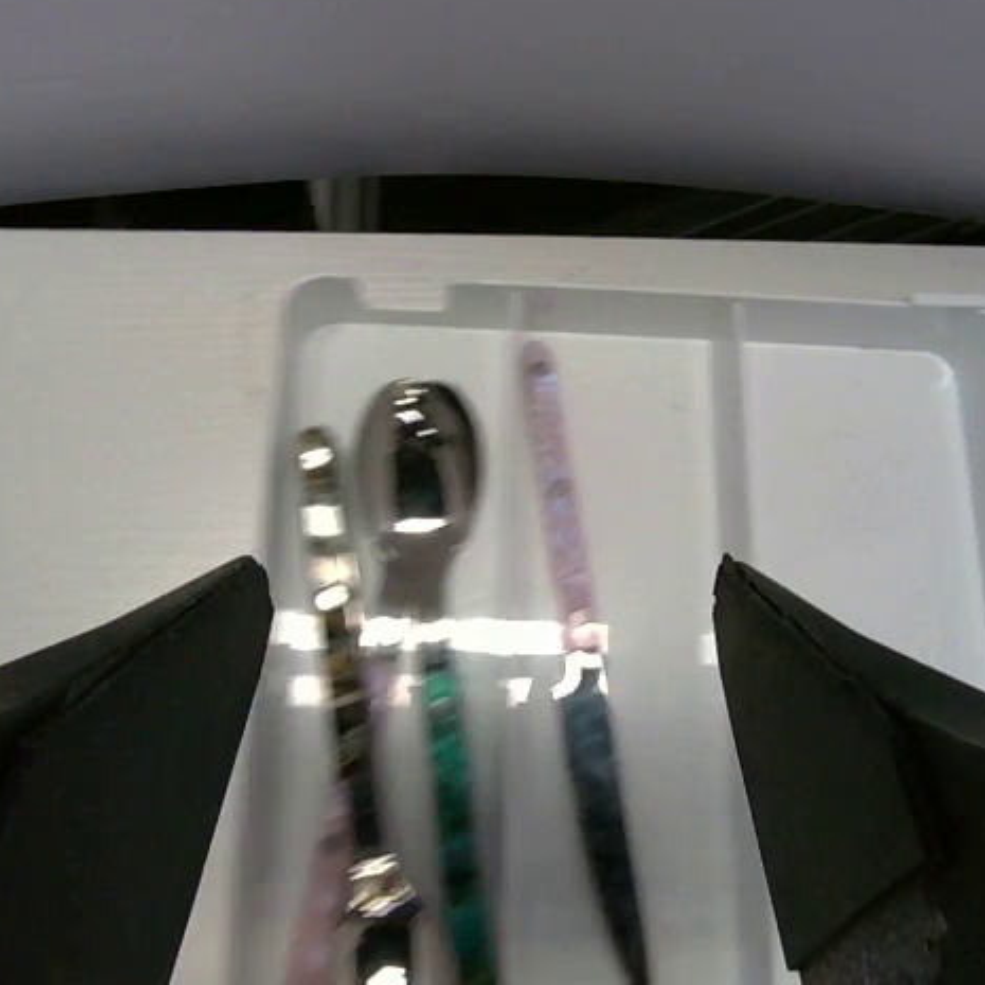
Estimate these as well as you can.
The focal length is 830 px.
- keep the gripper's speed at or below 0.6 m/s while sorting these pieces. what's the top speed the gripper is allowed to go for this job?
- the gripper can go up to 0.6 m/s.
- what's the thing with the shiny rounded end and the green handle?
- a spoon
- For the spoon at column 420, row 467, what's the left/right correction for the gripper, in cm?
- Left by 2.8 cm
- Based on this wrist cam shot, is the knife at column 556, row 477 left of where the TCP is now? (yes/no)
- No
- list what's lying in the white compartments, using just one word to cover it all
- cutlery
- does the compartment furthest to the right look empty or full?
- the part of it in view looks empty.
